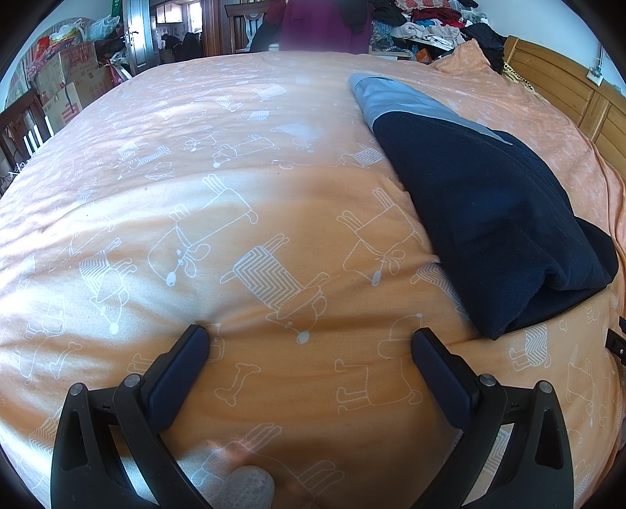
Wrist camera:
the point at (510, 197) observed depth: 115 millimetres
3D dist the point at (192, 114) to the point at (461, 112): 479 millimetres
distance camera to the point at (294, 461): 76 millimetres
the point at (192, 114) depth value: 254 millimetres
